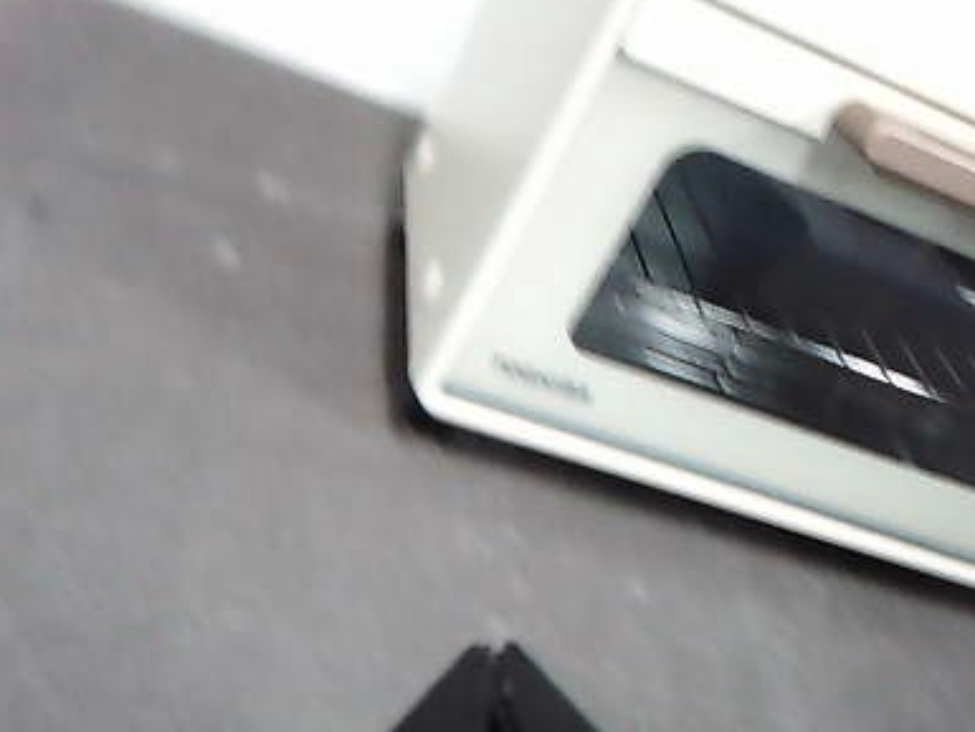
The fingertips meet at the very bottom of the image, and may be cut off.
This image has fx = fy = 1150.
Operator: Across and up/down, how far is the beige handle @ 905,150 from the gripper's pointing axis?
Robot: right 124 mm and up 34 mm
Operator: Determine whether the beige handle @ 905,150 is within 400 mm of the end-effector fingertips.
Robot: yep
